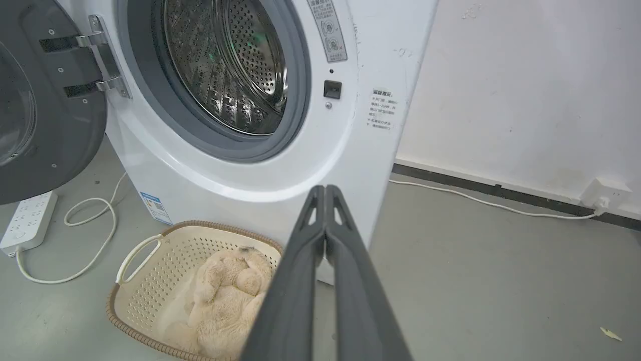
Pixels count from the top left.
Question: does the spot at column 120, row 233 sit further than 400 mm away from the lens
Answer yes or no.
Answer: yes

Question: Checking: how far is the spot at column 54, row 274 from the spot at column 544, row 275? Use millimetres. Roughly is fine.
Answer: 1301 mm

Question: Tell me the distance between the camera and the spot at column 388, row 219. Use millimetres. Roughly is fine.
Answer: 782 mm

